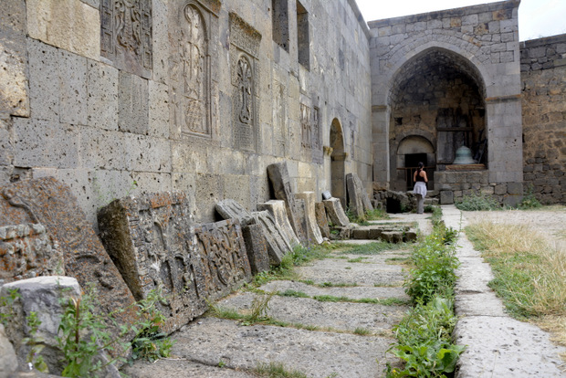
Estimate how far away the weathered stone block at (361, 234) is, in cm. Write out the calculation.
Edges: (351, 234), (368, 234)
Physical size ≈ 29.5 cm
Apparent size = 368 - 351 = 17 px
Focal length ≈ 430 px
Depth = focal length * physical size / apparent size = 430 * 29.5 / 17 = 746.2 cm
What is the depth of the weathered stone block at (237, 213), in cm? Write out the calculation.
Edges: (218, 201), (248, 225)
Physical size ≈ 38.3 cm
Apparent size = sqrt((248 - 218)^2 + (225 - 201)^2) = 38 px
Depth = focal length * physical size / apparent size = 430 * 38.3 / 38 = 433.4 cm
